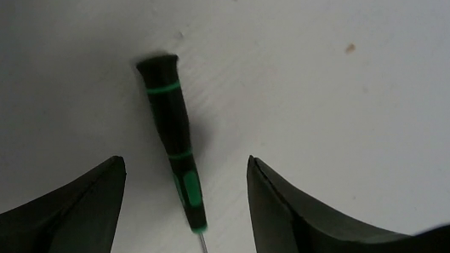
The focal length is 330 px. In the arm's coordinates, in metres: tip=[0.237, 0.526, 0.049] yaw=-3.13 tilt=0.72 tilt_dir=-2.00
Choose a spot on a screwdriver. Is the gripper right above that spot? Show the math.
Screwdriver: pixel (158, 70)
Spot straight below the gripper: (174, 152)
Offset right in the picture ≈ -0.009 m
Offset up in the picture ≈ 0.041 m
Picture right, in the arm's axes = (cos(yaw), sin(yaw)) = (cos(-3.13), sin(-3.13)) = (-1.000, -0.012)
Picture up, in the arm's axes = (-sin(yaw), cos(yaw)) = (0.012, -1.000)
Move = offset right · picture right + offset up · picture up = -0.009 · (-1.000, -0.012) + 0.041 · (0.012, -1.000) = (0.009, -0.041) m
New position = tip + move = (0.237, 0.526) + (0.009, -0.041) = (0.246, 0.485) m
Distance to move = √(0.009² + (-0.041)²) = 0.042 m
Lined up (within 0.02 m)? 0.042 ≥ 0.02, so no
